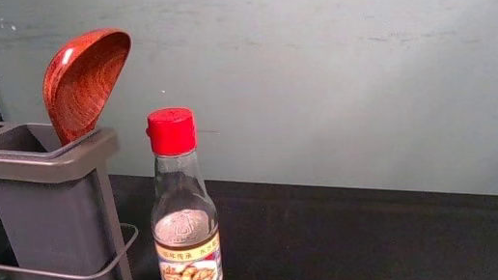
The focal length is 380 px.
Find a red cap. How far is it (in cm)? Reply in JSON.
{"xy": [172, 132], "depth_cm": 25.7}
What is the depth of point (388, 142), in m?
0.760
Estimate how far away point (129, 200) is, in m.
0.481
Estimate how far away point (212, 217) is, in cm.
29.2
